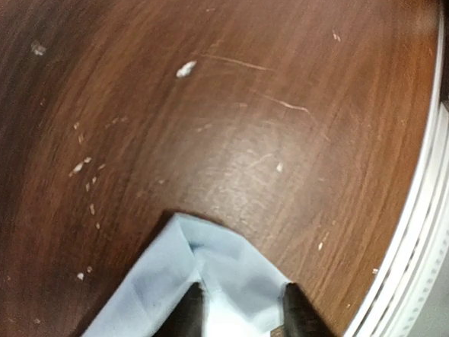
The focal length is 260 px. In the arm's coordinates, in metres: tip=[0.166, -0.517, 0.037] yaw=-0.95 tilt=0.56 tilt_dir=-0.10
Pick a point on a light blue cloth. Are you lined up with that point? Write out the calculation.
Light blue cloth: at (195, 276)
Where the gripper would land: (226, 273)
Offset right in the picture ≈ -0.014 m
Offset up in the picture ≈ 0.000 m
Picture right, in the arm's axes = (cos(yaw), sin(yaw)) = (cos(-0.95), sin(-0.95)) = (0.582, -0.813)
Picture up, in the arm's axes = (-sin(yaw), cos(yaw)) = (0.813, 0.582)
Move = offset right * picture right + offset up * picture up = -0.014 * (0.582, -0.813) + 0.000 * (0.813, 0.582) = (-0.008, 0.011) m
Target = tip + move = (0.166, -0.517) + (-0.008, 0.011) = (0.158, -0.506) m
Distance to move = sqrt((-0.008)^2 + 0.011^2) = 0.014 m
Lined up (within 0.02 m)? 0.014 < 0.02, so yes
